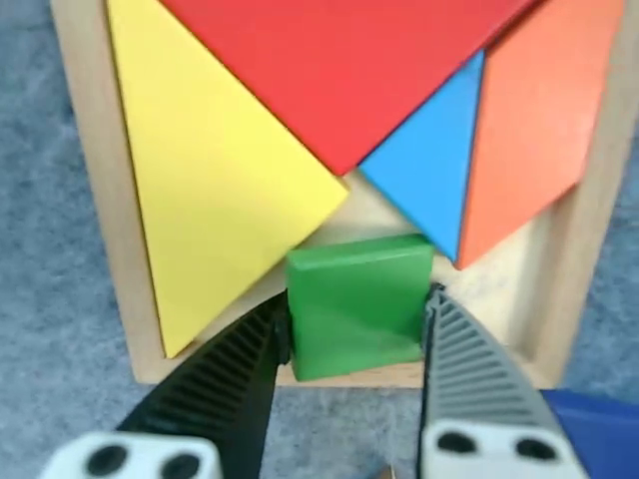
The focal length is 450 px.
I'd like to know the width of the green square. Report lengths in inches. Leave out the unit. 1.3
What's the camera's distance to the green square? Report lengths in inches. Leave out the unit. 4.2
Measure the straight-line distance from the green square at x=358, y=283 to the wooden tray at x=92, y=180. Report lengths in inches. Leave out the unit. 2.5
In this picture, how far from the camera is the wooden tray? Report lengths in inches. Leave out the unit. 4.0
